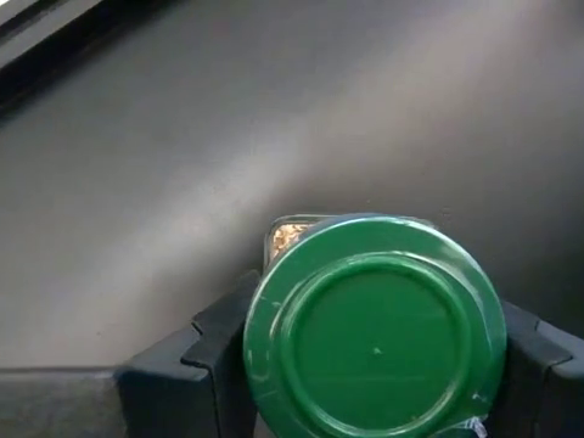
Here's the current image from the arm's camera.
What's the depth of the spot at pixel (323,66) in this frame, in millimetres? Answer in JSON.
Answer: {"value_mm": 183}
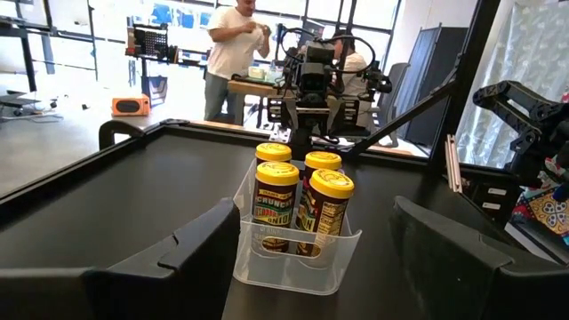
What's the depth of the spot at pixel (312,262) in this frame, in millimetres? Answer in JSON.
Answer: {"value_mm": 304}
